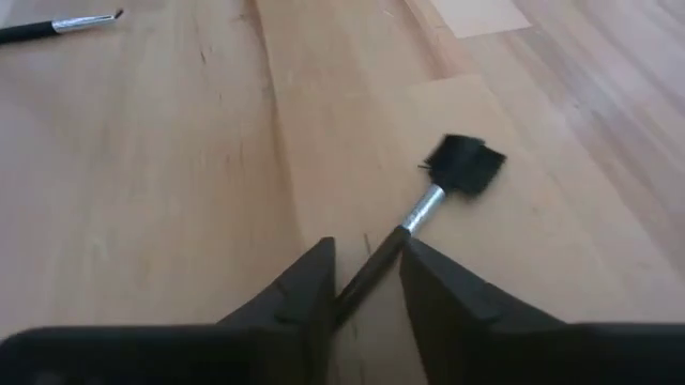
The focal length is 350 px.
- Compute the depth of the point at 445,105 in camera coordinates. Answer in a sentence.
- Seen from the camera, the point at 445,105 lies at a depth of 12.1 cm.
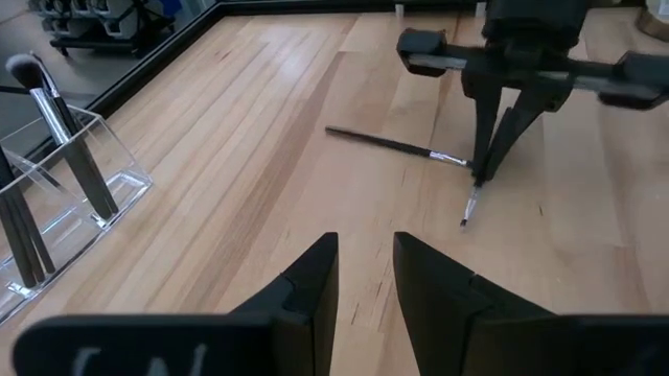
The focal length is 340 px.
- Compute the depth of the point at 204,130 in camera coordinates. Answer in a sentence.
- Seen from the camera, the point at 204,130 lies at a depth of 36.8 cm.
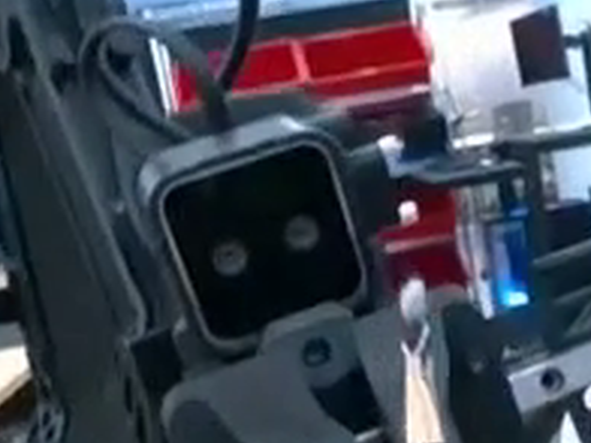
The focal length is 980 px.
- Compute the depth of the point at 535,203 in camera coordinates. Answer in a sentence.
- Seen from the camera, the point at 535,203 lies at a depth of 371.9 cm.
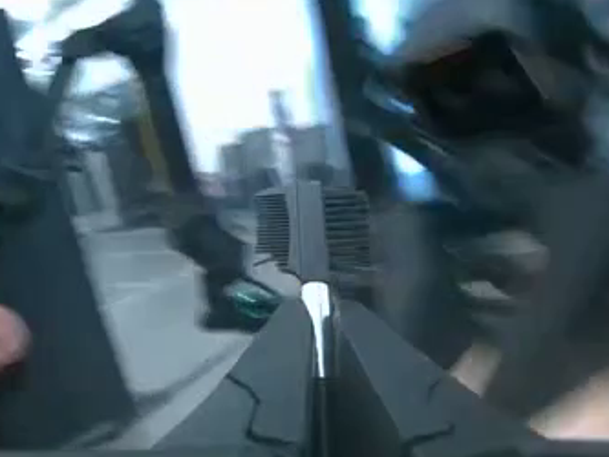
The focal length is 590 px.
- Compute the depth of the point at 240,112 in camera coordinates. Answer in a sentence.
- Seen from the camera, the point at 240,112 lies at a depth of 440.4 cm.
